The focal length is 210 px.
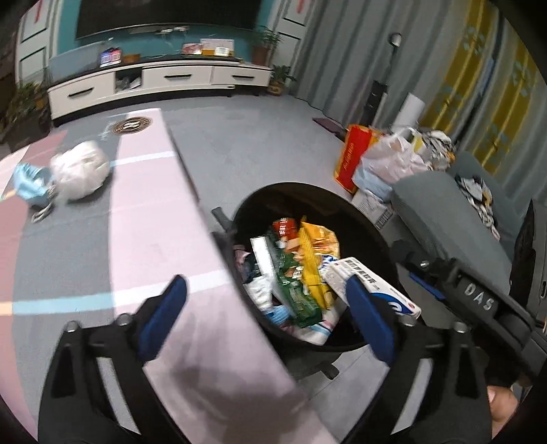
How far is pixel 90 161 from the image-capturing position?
7.05 inches

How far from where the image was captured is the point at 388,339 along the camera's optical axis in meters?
0.061

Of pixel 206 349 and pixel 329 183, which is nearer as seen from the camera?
pixel 206 349

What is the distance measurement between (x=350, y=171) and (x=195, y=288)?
1062 mm

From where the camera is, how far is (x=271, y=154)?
115.5cm

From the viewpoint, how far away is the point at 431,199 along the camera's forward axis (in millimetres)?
507

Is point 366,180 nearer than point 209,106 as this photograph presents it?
Yes

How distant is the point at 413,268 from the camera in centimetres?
12.8

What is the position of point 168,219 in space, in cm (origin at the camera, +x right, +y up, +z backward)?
(-10.5, 0.0, -21.0)

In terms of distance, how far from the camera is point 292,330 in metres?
0.236

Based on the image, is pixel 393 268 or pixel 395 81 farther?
pixel 395 81

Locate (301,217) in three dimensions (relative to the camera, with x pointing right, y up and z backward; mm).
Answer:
(54, 4, -317)

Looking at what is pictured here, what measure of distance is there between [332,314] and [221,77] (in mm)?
1932

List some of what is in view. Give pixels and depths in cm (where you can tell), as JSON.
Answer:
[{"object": "TV cabinet", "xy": [164, 80], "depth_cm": 127.6}, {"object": "black trash bin", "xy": [301, 187], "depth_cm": 29.2}, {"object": "blue face mask", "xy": [29, 184]}, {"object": "crumpled white tissue", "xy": [80, 174]}, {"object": "green wrapper", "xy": [291, 287], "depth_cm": 22.7}, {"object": "yellow snack bag", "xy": [316, 253], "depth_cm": 27.6}]

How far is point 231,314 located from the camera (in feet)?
0.539

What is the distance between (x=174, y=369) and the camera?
0.393ft

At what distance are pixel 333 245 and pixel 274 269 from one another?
10.2 cm

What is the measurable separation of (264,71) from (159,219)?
6.773 feet
